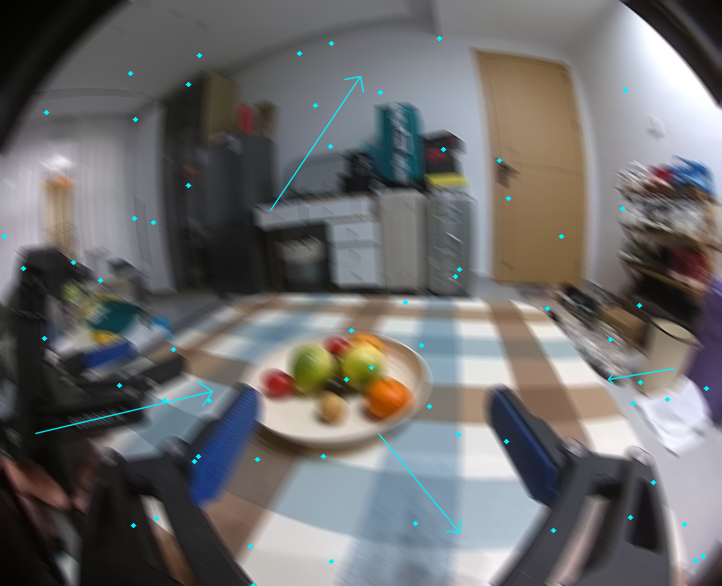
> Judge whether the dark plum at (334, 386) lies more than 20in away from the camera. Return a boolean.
false
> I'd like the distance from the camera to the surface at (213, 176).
74.0in
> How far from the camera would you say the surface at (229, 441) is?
3.1in
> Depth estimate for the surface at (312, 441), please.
7.8in
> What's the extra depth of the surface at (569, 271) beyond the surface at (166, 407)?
69.2in
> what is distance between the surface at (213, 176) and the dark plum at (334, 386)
96.1in
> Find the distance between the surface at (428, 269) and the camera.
72.6in
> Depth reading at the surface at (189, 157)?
77.5in
